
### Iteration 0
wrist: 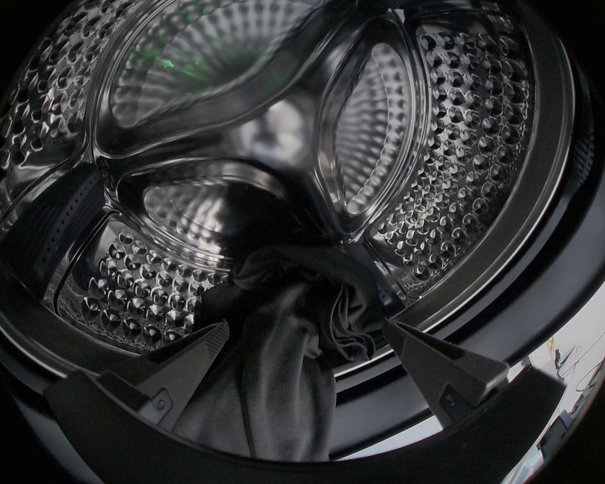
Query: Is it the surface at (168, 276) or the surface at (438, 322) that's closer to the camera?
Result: surface at (438, 322)
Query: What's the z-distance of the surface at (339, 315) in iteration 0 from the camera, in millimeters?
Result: 131
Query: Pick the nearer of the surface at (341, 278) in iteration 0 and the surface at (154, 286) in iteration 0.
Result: surface at (341, 278) in iteration 0

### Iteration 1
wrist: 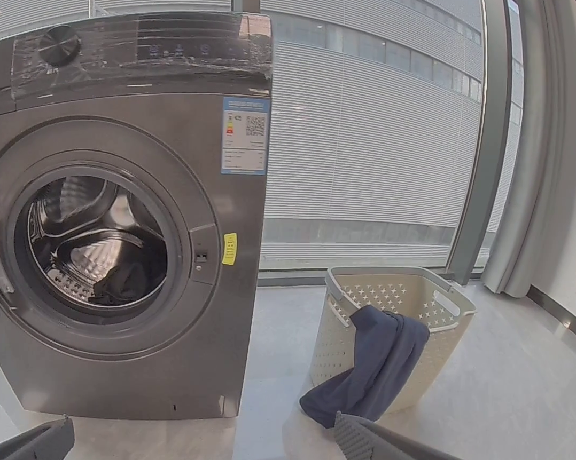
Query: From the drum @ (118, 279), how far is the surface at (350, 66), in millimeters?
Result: 1302
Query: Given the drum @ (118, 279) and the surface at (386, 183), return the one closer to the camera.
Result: drum @ (118, 279)
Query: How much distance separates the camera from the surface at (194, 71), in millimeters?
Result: 348
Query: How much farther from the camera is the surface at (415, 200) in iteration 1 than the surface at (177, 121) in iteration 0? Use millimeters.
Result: 1482
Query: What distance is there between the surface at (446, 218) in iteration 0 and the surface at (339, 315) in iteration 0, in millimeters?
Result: 236
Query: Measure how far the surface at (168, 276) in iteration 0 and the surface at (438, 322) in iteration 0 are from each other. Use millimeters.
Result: 351
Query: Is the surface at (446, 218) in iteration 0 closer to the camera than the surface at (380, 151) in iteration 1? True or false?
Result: True
